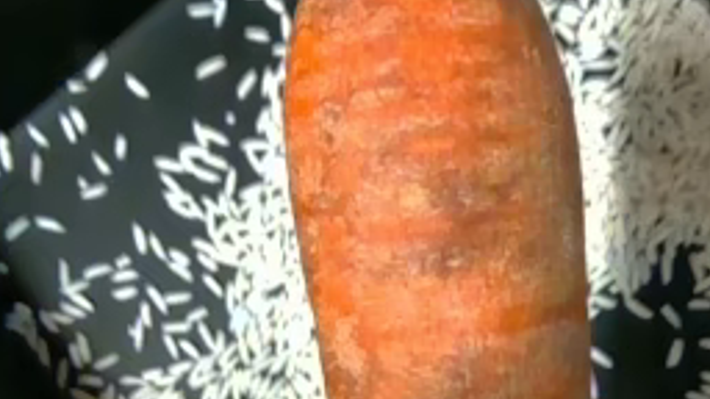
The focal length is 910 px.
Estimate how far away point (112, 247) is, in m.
0.204
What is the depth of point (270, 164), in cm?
20.4
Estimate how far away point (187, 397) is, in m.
0.198
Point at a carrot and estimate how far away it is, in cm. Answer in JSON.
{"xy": [431, 123], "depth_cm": 7.5}
